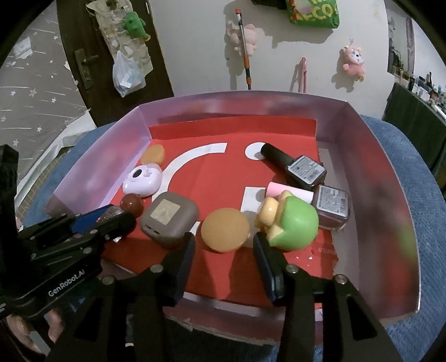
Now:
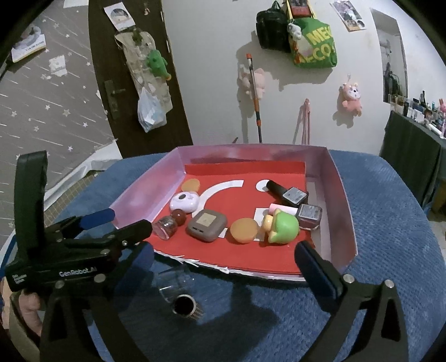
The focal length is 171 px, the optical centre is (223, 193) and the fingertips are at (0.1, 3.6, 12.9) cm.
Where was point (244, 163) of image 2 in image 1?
[228, 119]
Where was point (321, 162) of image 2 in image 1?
[338, 122]
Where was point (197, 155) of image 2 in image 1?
[166, 112]
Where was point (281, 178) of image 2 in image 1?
[282, 141]
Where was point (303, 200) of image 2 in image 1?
[320, 178]
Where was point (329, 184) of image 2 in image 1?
[352, 153]
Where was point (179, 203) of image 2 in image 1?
[132, 184]
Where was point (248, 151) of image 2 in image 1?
[235, 102]
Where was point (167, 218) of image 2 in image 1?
[113, 209]
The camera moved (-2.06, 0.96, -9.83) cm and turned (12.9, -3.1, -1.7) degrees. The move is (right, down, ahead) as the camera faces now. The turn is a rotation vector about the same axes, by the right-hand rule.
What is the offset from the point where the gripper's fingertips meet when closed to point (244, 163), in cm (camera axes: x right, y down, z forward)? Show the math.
Same point in image 1: (228, 119)
Lens distortion: small
Without the rotation = (228, 119) rotated by (-12.9, 3.1, 1.7) degrees = (238, 161)
Parallax in x = 238 − 244 = -6 px, too small to triangulate
Depth ≈ 33.0 cm
Right of the camera = (x − centre x) × depth / focal length = (244 − 223) × 33.0 / 171 = 4.1 cm
Down from the camera = (y − centre y) × depth / focal length = (163 − 193) × 33.0 / 171 = -5.8 cm
From the fingertips = (right, down, depth) − fingertips = (4.1, -5.8, 33.0) − (0.1, 3.6, 12.9) = (4.0, -9.4, 20.1) cm
Would the fingertips close on that exact spot? no
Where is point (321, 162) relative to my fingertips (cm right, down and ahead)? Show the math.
Same point in image 1: (338, 122)
Lens distortion: too large to triangulate
Depth ≈ 27.1 cm
Right of the camera ≈ 17.8 cm
Down from the camera ≈ -5.6 cm
From the fingertips = (right, down, depth) − fingertips = (17.8, -5.6, 27.1) − (0.1, 3.6, 12.9) = (17.7, -9.2, 14.2) cm
Would the fingertips close on that exact spot? no
